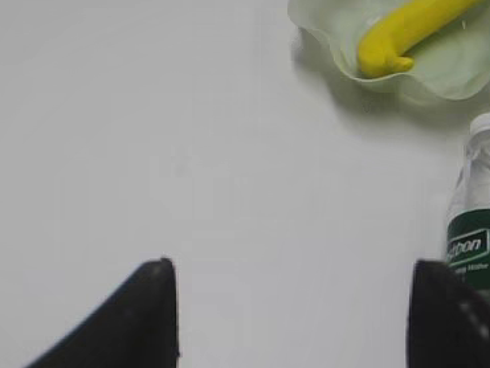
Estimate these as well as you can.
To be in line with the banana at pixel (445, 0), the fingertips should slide 5.1 in to the right.
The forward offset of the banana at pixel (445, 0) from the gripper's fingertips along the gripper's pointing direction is 16.9 in.
